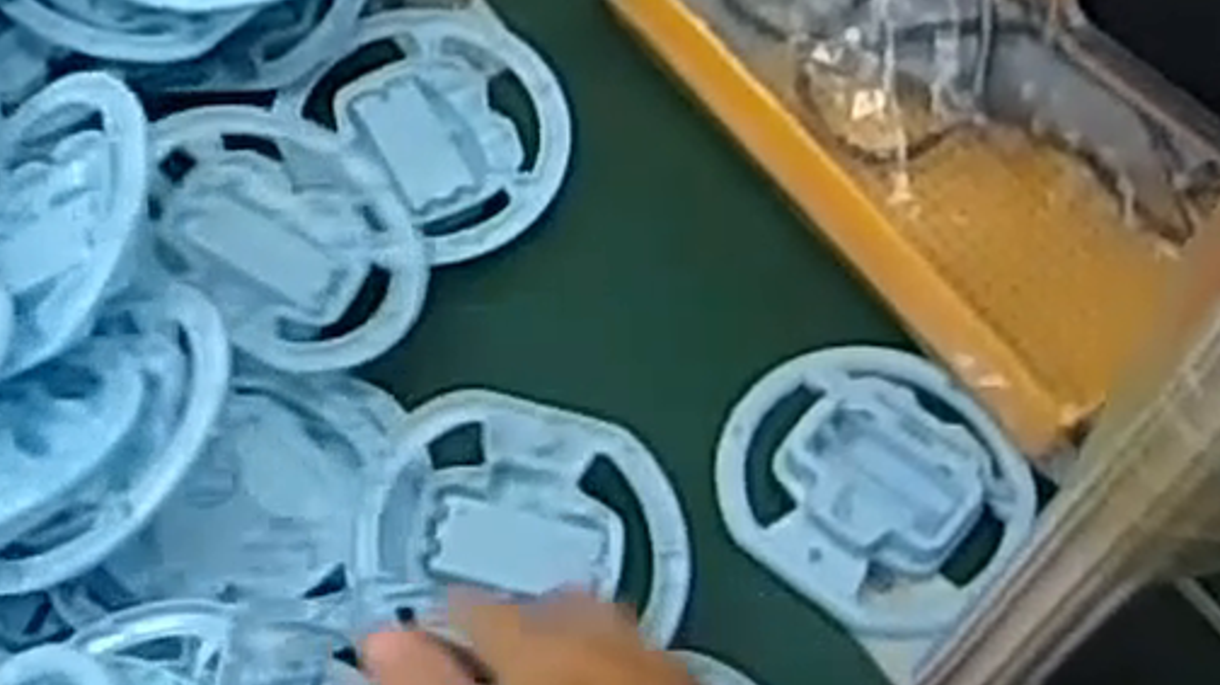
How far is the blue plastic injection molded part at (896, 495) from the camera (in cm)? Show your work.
Endpoints: (756, 380), (984, 595)
Actual size ≈ 10.5 cm
Size in the image = √((984 − 756)² + (595 − 380)²) = 313 px
Focal length ≈ 1820 px
Distance from the camera = focal length × actual size / size in the image = 1820 × 10.5 / 313 = 61.1 cm
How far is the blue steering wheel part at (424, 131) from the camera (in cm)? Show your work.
Endpoints: (360, 22), (541, 221)
Actual size ≈ 9.7 cm
Size in the image = √((541 − 360)² + (221 − 22)²) = 269 px
Distance from the camera = focal length × actual size / size in the image = 1820 × 9.7 / 269 = 65.6 cm
